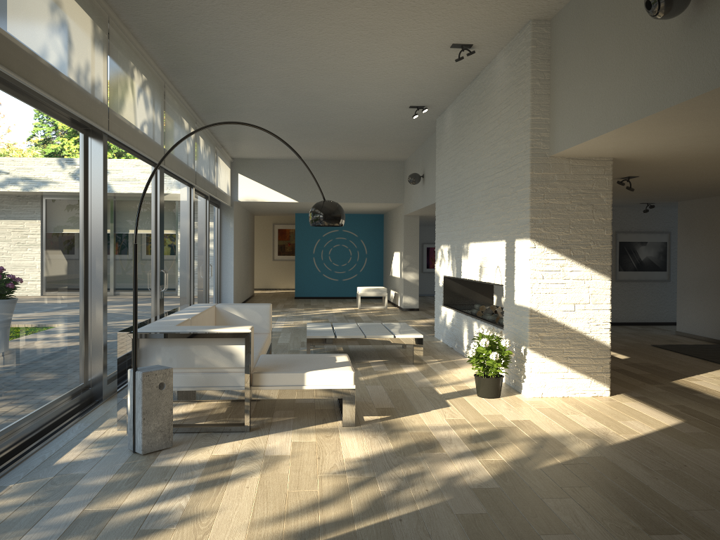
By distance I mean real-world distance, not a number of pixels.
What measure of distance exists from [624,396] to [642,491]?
2196 millimetres

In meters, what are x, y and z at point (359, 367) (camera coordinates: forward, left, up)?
(6.36, 0.00, -1.08)

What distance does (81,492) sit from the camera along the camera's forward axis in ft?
9.83

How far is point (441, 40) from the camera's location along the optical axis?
5516 millimetres

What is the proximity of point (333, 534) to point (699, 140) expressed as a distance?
3.58 m

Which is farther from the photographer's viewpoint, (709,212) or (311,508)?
(709,212)

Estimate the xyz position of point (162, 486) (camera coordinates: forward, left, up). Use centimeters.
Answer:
(307, 97, -111)

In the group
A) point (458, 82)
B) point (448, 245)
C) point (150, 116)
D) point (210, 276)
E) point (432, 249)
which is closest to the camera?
point (150, 116)

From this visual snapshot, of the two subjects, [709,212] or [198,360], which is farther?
[709,212]

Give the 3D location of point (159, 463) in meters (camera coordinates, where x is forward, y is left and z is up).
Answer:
(3.41, 1.10, -1.10)

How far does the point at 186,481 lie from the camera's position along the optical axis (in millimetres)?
3153

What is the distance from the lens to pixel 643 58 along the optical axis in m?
3.62

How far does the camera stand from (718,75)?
2953mm

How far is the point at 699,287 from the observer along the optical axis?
862 centimetres

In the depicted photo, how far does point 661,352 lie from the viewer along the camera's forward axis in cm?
745

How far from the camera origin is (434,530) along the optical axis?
103 inches

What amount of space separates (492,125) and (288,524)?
447 cm

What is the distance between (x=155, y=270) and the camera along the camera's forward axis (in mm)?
6575

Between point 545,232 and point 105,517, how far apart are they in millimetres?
3753

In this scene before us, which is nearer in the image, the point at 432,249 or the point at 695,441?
the point at 695,441

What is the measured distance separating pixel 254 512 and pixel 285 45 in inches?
167

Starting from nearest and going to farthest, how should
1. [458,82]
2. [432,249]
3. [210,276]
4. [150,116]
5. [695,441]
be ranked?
[695,441] < [150,116] < [458,82] < [210,276] < [432,249]

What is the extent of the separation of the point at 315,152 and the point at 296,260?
481 centimetres
